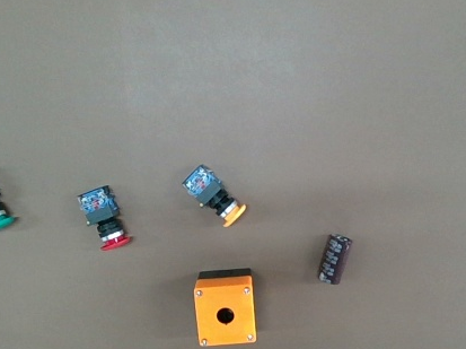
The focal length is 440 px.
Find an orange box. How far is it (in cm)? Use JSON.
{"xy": [225, 290], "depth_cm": 53.3}
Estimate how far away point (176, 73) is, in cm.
53.6
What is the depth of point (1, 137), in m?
0.545
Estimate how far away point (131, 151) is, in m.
0.554
